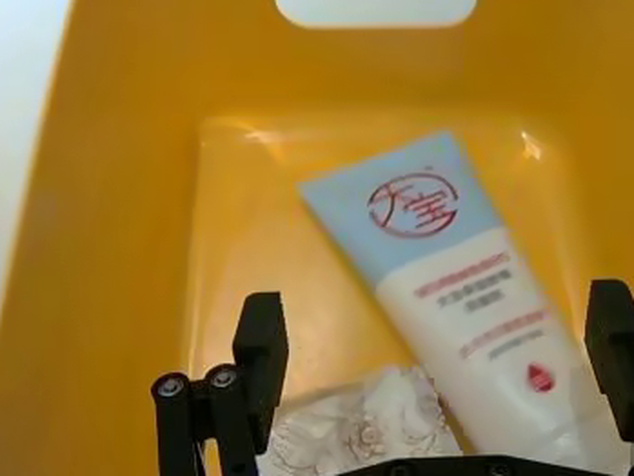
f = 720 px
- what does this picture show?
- a gripper's black fingers reach into a yellow-orange bin holding a white and light blue tube with red markings and a crinkly whitish item.
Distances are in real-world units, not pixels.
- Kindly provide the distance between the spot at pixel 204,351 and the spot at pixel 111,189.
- 8.0 cm
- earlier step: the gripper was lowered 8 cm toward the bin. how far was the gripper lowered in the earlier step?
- it was lowered 8 cm.
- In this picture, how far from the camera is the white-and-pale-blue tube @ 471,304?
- 28.6 cm
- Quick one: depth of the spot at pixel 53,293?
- 22.3 cm
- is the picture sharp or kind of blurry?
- it's fairly blurry, and the small print can't be read clearly.
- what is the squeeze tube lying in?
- it's lying in a yellow-orange plastic bin.
